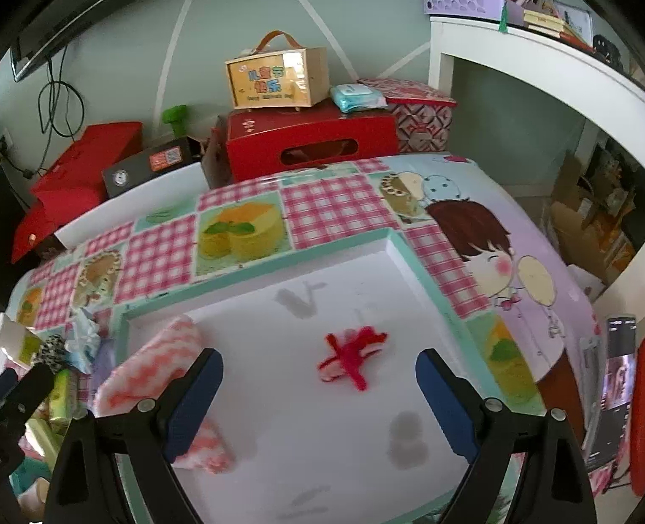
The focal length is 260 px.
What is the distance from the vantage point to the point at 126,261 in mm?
290

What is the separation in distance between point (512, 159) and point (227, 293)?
3.975ft

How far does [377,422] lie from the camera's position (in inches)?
6.27

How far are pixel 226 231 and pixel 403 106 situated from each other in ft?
1.502

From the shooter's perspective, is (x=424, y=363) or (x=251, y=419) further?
(x=251, y=419)

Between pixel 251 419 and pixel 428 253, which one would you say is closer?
pixel 251 419

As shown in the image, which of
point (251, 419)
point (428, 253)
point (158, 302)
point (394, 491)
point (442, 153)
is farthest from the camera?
point (442, 153)

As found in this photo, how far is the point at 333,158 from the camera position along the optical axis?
0.464m

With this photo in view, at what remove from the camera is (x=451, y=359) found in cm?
18.4

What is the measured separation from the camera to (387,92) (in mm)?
478

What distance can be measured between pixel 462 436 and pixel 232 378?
7.04 inches

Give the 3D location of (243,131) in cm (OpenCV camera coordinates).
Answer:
(-14.6, -24.9, 43.0)

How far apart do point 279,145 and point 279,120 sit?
7.1cm

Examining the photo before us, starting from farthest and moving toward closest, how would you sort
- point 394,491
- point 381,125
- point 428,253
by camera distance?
point 381,125 > point 428,253 > point 394,491

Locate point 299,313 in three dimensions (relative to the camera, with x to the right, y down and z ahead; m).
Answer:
(-0.020, 0.045, 0.225)

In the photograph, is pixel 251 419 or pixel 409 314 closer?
pixel 251 419

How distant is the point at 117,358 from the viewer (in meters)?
0.171

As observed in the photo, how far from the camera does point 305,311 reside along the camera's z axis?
225 millimetres

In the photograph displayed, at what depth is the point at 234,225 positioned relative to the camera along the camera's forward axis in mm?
309

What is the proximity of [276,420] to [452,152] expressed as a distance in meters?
0.960

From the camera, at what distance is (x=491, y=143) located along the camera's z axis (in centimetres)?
78.0

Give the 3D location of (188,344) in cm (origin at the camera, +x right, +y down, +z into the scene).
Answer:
(-10.3, 6.2, 17.2)

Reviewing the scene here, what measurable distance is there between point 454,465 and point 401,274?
18.1 centimetres
